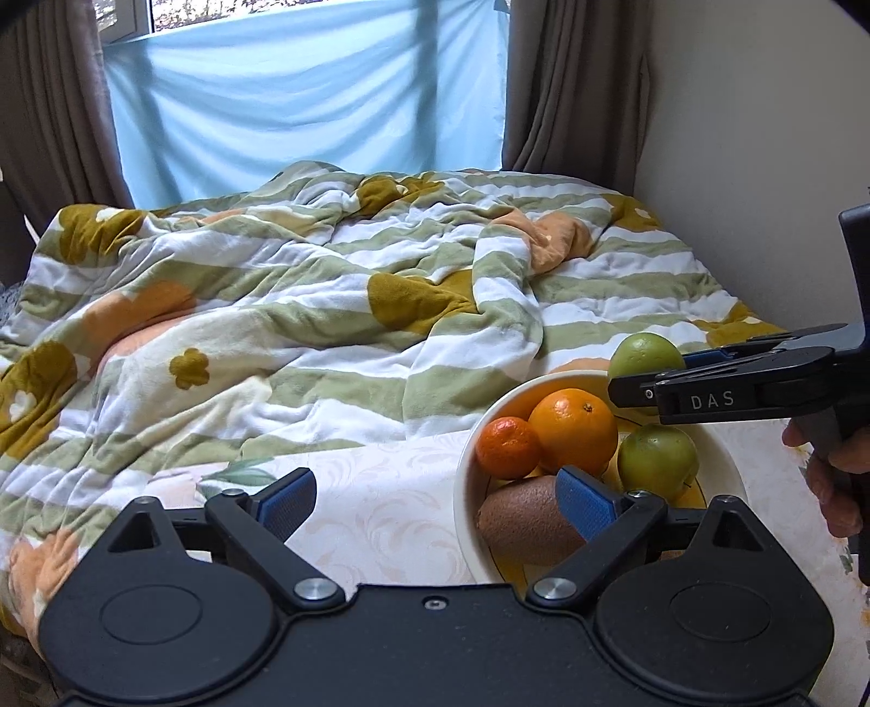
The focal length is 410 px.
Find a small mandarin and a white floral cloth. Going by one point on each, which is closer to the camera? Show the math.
Small mandarin: pixel (506, 447), depth ≈ 22.0 cm
White floral cloth: pixel (381, 506), depth ≈ 24.4 cm
Comparison: 22.0 < 24.4
Closer: small mandarin
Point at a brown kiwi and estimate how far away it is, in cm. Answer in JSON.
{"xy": [525, 521], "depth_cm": 19.7}
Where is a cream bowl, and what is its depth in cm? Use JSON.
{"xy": [466, 506], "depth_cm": 21.1}
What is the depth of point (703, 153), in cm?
79.1
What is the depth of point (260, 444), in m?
0.474
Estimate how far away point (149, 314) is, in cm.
58.7
